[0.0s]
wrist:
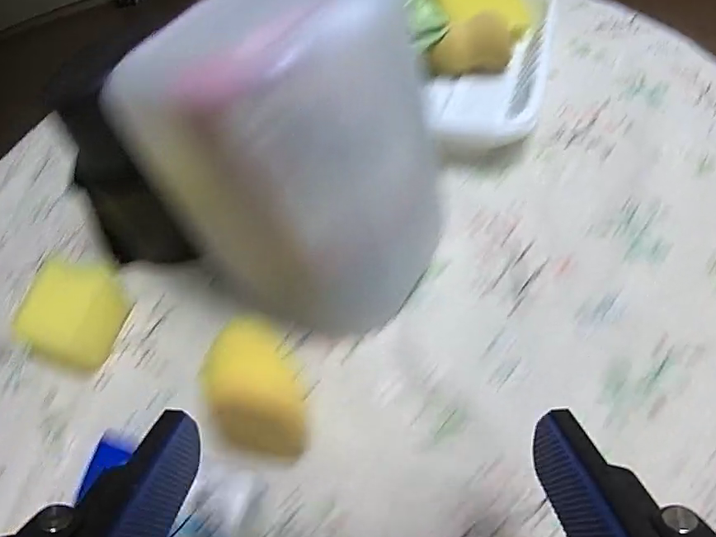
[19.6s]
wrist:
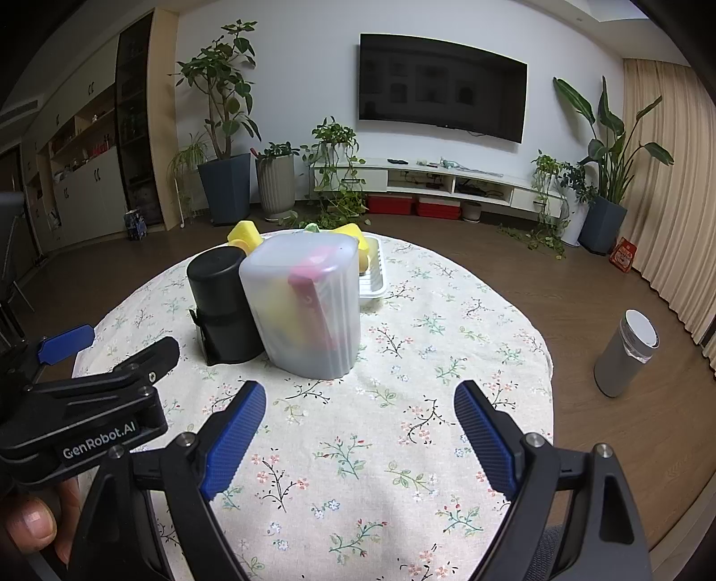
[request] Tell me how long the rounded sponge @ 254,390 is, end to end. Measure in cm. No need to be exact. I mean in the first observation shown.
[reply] 6 cm
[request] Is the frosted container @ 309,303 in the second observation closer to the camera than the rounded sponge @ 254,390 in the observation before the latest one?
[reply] nope
